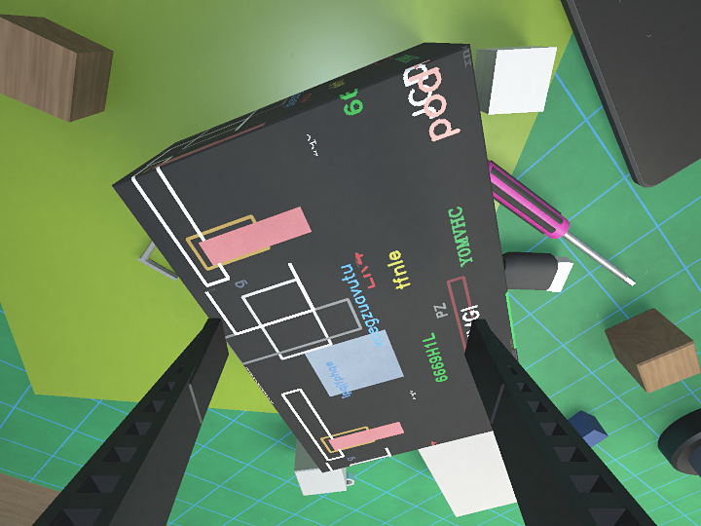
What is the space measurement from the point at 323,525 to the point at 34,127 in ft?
1.559

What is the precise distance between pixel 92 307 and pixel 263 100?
0.618 feet

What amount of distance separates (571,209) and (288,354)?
0.197 metres

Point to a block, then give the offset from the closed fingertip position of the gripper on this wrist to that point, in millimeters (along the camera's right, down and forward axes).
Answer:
[53,67], offset (-123, -112, 4)

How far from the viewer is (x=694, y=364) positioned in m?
0.261

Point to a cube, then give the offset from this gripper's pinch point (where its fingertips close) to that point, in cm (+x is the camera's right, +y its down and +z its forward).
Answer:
(513,78), offset (7.6, -11.5, 1.8)

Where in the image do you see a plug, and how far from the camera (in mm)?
(535,271), 237 mm

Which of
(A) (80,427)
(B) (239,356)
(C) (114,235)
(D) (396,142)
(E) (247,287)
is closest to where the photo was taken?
(D) (396,142)

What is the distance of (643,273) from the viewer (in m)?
0.264

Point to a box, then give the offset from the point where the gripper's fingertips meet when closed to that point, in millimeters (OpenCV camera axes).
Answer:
(345, 250), offset (-1, -36, 11)

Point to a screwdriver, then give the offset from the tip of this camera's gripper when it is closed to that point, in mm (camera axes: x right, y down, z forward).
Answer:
(541,214), offset (115, -59, 68)

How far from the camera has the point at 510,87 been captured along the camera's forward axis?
17.0 cm

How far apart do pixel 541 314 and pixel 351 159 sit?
21.6 centimetres

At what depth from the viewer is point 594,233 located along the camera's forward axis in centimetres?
24.4

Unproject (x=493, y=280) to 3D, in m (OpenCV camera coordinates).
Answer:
(0.067, 0.008, 0.173)

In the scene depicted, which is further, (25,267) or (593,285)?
(593,285)

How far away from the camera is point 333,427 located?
0.225m

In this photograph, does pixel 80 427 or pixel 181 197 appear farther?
pixel 80 427

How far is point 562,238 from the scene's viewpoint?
0.245m

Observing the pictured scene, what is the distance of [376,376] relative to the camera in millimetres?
203

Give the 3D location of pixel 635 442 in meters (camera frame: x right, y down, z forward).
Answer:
(0.293, 0.185, 0.377)

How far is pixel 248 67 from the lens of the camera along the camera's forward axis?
0.603 feet

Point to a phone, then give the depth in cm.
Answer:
(645, 78), 18.7 cm
